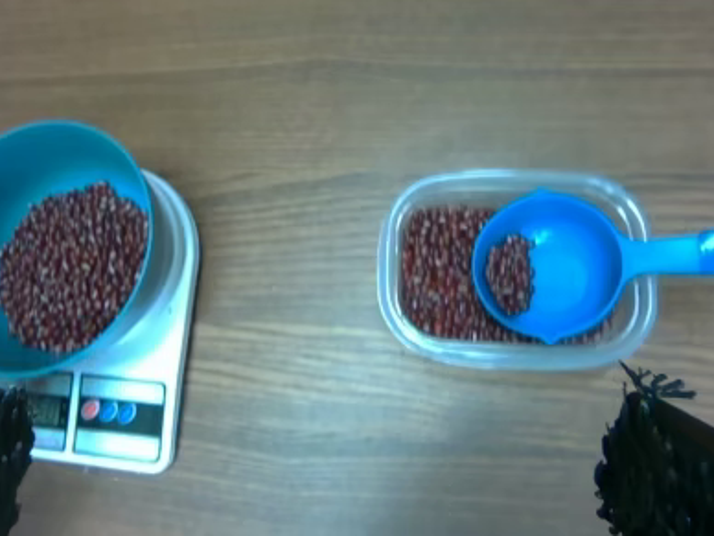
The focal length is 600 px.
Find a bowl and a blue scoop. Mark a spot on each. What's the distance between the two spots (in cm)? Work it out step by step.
Bowl: pixel (50, 157), depth: about 43.4 cm
Blue scoop: pixel (586, 260), depth: about 37.5 cm
Gap in the image plane: about 37.1 cm
Depth gap = 43.4 - 37.5 = 5.9 cm
Distance = sqrt(gap in the image plane^2 + depth gap^2) = sqrt(37.1^2 + 5.9^2) = 37.6 cm
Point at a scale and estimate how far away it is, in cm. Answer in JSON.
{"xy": [103, 406], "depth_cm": 42.9}
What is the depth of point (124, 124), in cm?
51.8
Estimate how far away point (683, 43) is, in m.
0.455
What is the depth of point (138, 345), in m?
0.433
